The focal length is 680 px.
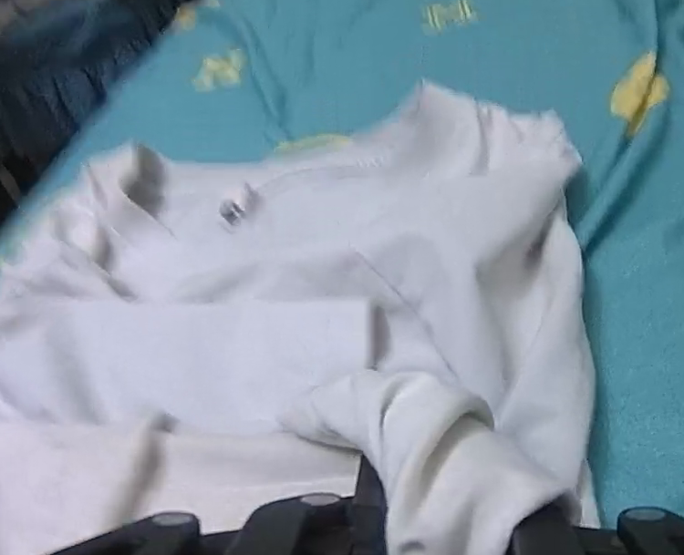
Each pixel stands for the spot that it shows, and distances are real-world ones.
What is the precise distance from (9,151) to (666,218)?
1.096m

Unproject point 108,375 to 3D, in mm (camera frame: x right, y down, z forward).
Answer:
(-91, 37, 249)

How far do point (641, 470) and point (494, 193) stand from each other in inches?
4.73

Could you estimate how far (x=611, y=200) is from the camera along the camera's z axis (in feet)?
0.922

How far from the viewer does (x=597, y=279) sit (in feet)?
0.842

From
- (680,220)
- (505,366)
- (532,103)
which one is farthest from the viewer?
(532,103)

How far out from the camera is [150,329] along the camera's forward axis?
0.259 meters

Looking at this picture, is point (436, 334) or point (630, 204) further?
point (630, 204)

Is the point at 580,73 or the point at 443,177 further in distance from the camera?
the point at 580,73

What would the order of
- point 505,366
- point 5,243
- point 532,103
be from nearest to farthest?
point 505,366, point 532,103, point 5,243

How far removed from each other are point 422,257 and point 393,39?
0.290 meters

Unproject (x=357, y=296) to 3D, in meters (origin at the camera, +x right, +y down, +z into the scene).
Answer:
(0.006, 0.007, 0.246)

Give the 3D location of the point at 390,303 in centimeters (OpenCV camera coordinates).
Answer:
(1.7, 0.9, 23.9)

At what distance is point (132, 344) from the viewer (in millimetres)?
256

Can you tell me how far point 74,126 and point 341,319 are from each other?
96.5cm

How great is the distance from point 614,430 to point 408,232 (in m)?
0.102

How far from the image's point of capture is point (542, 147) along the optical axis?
11.17 inches

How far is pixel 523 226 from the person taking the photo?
24.4 centimetres

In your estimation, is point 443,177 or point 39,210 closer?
point 443,177

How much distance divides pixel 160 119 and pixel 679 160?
1.213 feet

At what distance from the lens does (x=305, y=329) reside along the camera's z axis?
0.235m

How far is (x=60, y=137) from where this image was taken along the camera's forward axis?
1.069 metres

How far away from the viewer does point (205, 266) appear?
312mm
